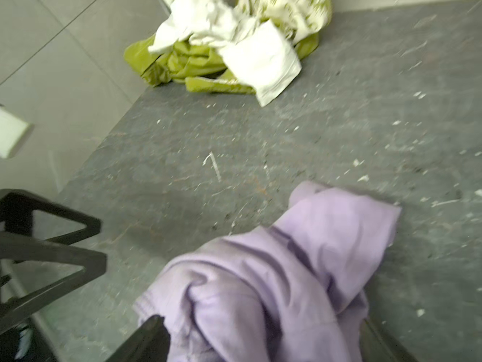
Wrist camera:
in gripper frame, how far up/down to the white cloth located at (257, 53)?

9.0cm up

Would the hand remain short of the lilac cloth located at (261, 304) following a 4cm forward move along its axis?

yes

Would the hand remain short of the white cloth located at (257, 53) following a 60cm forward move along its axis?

no

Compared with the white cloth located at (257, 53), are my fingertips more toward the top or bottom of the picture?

bottom

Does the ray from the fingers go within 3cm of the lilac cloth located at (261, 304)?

no

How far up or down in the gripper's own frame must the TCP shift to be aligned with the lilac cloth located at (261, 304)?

7.3cm down

